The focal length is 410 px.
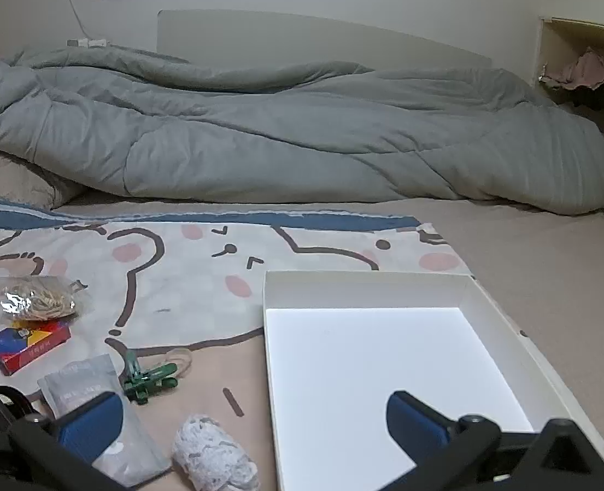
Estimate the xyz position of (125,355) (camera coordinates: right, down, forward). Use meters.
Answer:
(-0.179, 0.109, 0.375)

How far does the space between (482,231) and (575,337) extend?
0.332 meters

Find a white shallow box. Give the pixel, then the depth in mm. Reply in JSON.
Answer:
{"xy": [364, 292], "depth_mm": 485}

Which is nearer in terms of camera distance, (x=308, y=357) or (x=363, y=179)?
(x=308, y=357)

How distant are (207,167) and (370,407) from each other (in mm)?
557

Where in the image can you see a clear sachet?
(133,450)

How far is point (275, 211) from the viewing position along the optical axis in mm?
737

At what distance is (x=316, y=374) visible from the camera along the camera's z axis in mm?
386

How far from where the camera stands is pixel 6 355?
1.076 ft

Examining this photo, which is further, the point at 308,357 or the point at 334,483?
the point at 308,357

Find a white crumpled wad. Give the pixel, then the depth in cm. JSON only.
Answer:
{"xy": [216, 458], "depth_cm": 25.2}

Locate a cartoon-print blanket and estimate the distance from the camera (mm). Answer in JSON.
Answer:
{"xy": [167, 275], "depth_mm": 506}

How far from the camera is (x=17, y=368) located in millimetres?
333

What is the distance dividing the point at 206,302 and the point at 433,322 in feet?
0.917

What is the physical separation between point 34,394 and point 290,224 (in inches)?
18.16

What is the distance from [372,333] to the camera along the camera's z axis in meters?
0.452

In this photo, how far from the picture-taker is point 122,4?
3.339 feet

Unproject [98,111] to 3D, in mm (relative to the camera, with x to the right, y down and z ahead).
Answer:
(-411, -291, 738)

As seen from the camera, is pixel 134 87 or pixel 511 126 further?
pixel 511 126

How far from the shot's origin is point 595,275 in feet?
2.230

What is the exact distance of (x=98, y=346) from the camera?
1.250 feet
